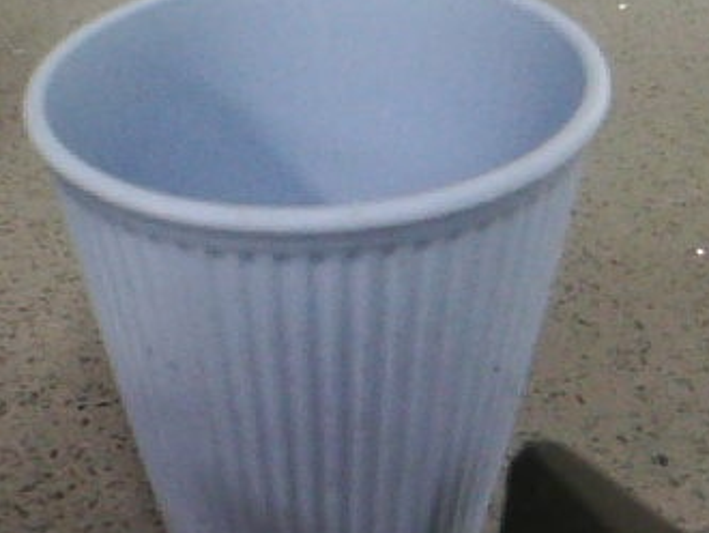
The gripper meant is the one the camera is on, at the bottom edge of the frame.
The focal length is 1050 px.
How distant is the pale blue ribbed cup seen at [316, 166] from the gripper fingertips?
Approx. 96 millimeters.
